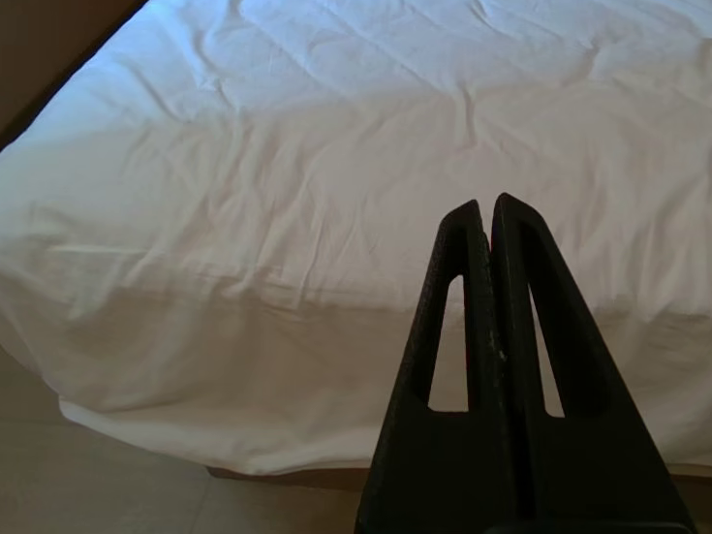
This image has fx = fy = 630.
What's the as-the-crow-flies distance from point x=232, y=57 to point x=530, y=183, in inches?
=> 17.5 inches or so.
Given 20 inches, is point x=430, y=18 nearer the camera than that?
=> no
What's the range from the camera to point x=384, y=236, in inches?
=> It's about 23.3 inches away.
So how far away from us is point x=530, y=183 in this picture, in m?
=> I'd estimate 0.608 metres.
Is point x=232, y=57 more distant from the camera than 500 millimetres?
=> yes
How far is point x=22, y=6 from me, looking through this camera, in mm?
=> 1960 millimetres or so.
